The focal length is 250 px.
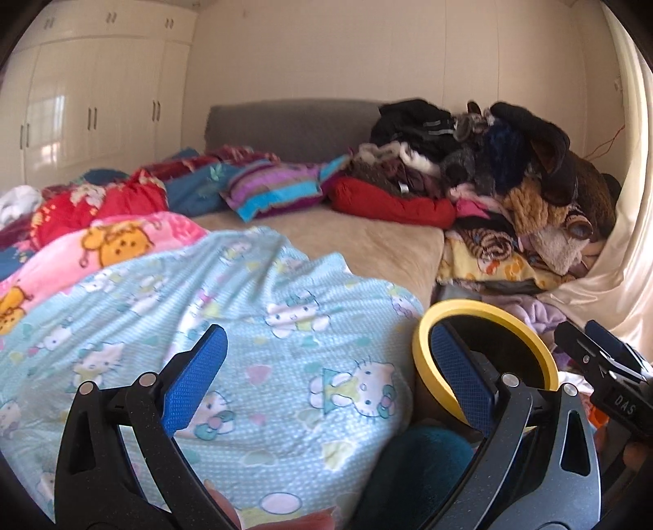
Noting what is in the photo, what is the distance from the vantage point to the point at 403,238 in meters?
0.776

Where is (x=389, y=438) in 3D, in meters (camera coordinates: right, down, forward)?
(0.074, 0.209, 0.234)

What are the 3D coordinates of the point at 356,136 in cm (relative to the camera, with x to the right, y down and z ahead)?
(19.6, -79.0, 147.1)

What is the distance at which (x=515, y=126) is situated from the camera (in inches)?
26.84

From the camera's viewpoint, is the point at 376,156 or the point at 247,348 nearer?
the point at 247,348

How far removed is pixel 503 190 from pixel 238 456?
1038mm

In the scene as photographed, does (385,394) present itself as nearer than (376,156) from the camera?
Yes

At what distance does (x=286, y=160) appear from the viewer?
1.690 meters

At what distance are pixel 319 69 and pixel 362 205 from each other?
4.873 feet

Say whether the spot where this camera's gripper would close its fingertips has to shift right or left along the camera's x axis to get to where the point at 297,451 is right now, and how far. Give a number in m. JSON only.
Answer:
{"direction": "left", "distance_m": 0.027}

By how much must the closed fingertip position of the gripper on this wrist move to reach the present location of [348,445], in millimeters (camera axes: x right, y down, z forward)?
(23, 155, 73)

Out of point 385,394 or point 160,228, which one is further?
point 160,228

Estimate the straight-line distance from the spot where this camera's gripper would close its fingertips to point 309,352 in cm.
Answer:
21.4

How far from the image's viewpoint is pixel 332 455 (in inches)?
7.52

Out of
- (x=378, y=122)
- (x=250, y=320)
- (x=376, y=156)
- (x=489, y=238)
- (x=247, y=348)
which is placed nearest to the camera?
(x=247, y=348)

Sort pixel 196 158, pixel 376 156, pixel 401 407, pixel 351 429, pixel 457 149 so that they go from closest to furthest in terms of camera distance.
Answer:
pixel 351 429, pixel 401 407, pixel 457 149, pixel 376 156, pixel 196 158

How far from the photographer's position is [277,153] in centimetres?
170.3

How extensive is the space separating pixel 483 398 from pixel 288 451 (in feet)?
0.681

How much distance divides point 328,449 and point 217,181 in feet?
3.191

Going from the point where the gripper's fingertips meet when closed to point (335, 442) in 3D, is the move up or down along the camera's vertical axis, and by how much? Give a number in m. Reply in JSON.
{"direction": "down", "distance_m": 0.149}

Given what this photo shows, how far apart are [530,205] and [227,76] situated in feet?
8.862

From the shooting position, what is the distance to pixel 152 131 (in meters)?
2.020

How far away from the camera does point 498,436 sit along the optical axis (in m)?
0.040

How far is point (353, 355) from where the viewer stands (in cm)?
32.5

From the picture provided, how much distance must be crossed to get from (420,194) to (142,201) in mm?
1075

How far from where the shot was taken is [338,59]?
149.5 centimetres

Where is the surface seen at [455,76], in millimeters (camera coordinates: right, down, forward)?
(897, -1267, 1219)
